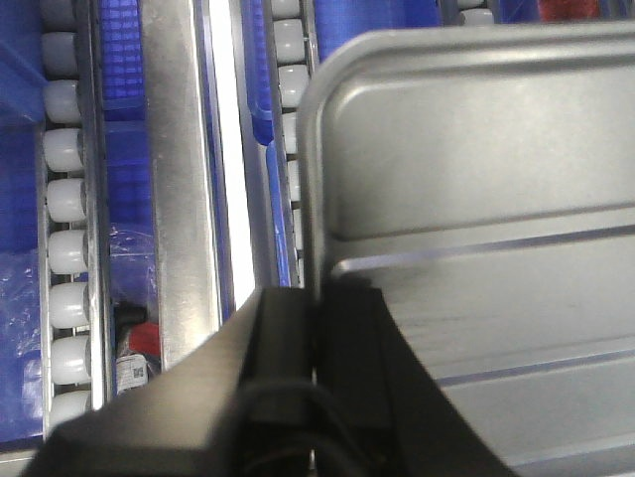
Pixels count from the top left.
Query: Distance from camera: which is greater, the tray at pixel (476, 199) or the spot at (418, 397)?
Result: The tray at pixel (476, 199)
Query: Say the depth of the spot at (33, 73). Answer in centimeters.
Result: 33.2 cm
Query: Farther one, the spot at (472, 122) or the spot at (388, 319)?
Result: The spot at (472, 122)
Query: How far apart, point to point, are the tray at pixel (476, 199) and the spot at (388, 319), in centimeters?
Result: 4.5 cm
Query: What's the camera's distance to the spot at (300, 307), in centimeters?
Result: 10.6 cm
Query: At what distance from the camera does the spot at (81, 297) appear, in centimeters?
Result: 32.2 cm
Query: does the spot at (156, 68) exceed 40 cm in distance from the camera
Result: No
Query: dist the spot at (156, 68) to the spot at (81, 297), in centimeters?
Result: 15.5 cm
